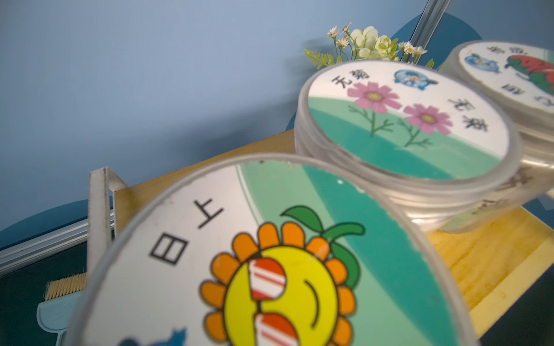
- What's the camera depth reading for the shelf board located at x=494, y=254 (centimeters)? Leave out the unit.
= 13.8
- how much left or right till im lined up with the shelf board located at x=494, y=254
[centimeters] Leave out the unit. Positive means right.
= 15.9
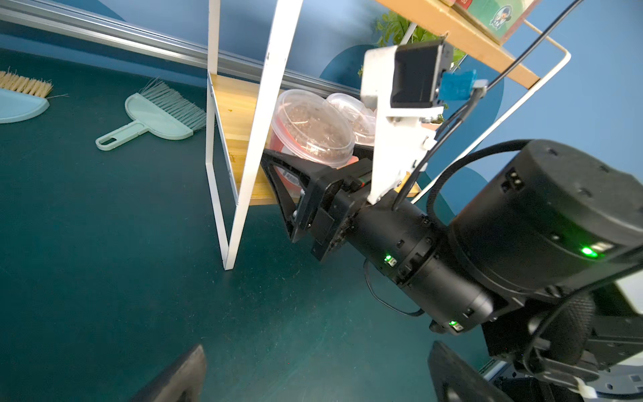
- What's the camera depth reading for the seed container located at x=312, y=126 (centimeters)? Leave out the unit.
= 19.0
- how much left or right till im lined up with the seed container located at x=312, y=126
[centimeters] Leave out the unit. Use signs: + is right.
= -0.4
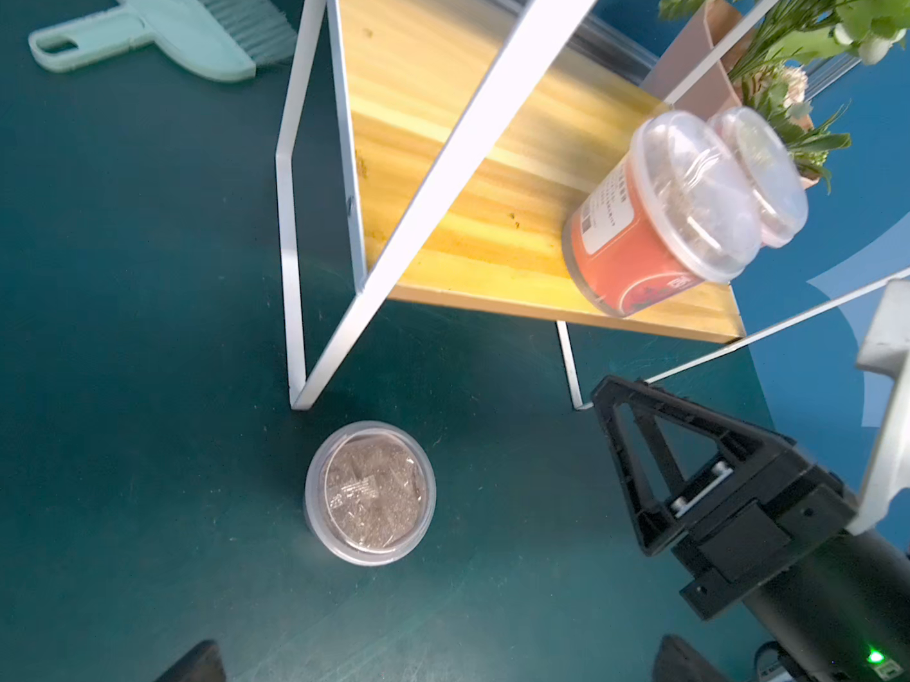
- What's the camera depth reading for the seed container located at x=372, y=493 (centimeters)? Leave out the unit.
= 24.8
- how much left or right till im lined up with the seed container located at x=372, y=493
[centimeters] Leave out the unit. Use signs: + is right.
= -3.9
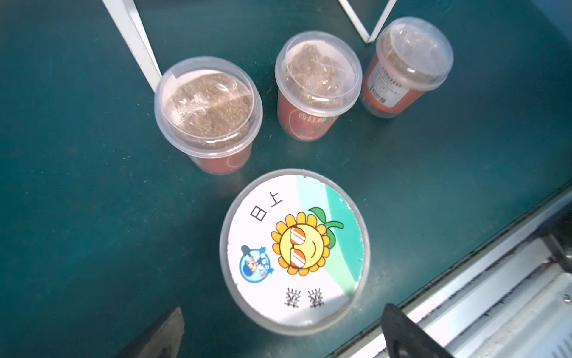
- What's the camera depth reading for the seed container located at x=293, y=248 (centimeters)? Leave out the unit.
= 10.6
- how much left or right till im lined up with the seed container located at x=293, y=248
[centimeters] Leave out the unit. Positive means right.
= 0.6
